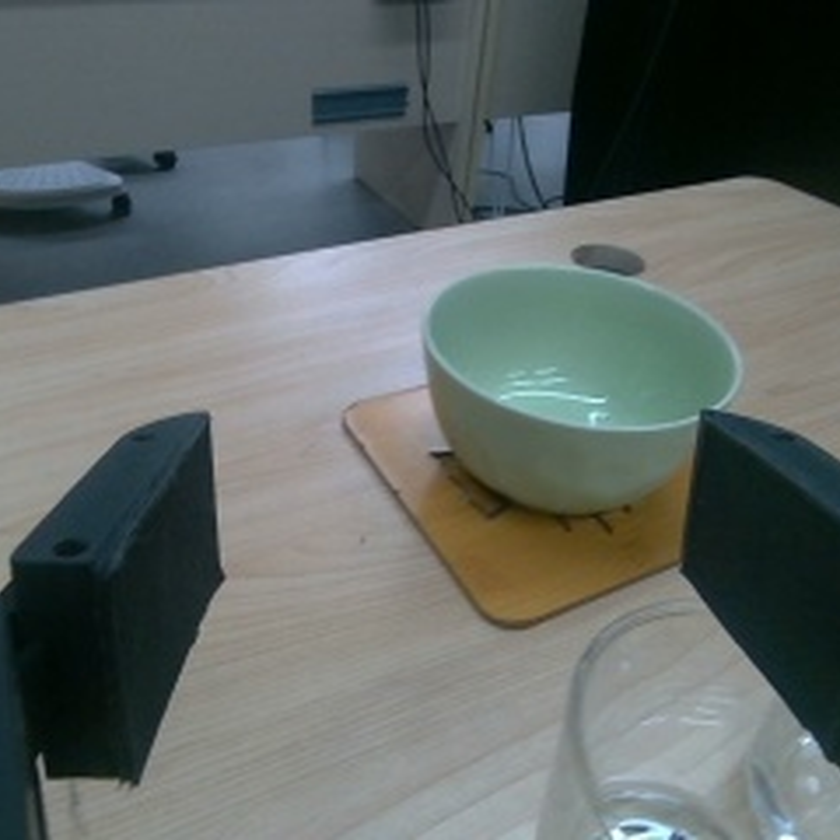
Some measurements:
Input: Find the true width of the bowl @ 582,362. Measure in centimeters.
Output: 11cm
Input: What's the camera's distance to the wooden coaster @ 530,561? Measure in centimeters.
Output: 29cm
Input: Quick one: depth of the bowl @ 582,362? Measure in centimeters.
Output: 35cm
